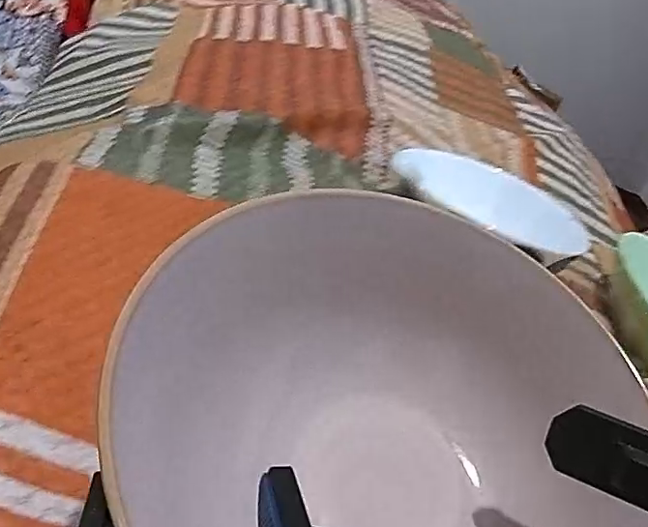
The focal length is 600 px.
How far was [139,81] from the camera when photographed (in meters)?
0.467

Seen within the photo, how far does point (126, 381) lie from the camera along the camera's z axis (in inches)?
4.45

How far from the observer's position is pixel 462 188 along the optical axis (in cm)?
44.3

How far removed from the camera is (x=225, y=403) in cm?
14.8

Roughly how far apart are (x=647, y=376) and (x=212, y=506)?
37.0 centimetres

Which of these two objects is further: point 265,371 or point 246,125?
point 246,125

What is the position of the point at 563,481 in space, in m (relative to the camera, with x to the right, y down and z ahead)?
(0.078, 0.064, 0.168)

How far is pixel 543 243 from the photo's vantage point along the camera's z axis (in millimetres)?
413

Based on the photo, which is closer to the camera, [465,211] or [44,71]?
[465,211]

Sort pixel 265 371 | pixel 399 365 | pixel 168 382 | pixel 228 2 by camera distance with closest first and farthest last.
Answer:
pixel 168 382
pixel 265 371
pixel 399 365
pixel 228 2

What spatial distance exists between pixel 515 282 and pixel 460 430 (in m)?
0.050

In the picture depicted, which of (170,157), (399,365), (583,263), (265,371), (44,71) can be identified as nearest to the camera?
(265,371)

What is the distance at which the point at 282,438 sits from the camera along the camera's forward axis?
0.162 meters

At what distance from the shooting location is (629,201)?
2422 mm

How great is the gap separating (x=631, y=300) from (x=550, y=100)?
1.398m

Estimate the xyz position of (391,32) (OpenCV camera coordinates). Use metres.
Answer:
(0.091, -0.282, 0.689)

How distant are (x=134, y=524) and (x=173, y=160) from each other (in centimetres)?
29.9

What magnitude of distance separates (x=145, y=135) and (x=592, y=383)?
1.041ft

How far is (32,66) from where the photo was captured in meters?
0.807

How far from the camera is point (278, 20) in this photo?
2.051ft

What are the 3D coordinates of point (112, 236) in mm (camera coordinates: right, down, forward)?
(-107, -15, 292)

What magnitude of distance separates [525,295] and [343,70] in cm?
43.0

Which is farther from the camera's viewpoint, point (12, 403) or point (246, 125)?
point (246, 125)
